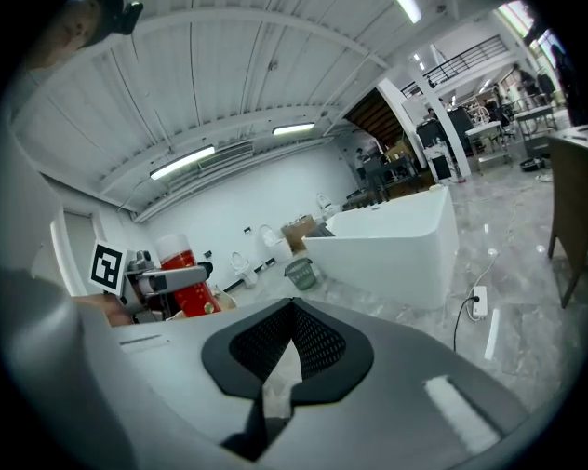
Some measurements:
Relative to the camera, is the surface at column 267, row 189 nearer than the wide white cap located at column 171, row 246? no
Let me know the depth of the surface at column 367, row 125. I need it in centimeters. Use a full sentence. The camera is separated from the surface at column 367, row 125 by 350.5 centimeters.
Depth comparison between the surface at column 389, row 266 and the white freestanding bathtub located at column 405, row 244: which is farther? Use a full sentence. From the camera's viewpoint, the farther of the surface at column 389, row 266 and the white freestanding bathtub located at column 405, row 244 is the surface at column 389, row 266.
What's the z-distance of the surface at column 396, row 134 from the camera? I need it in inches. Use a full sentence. The depth of the surface at column 396, row 134 is 131.1 inches.
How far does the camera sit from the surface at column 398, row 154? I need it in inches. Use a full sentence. The surface at column 398, row 154 has a depth from the camera of 99.5 inches.
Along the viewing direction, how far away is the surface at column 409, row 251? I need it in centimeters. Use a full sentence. The surface at column 409, row 251 sits 62.7 centimeters from the camera.
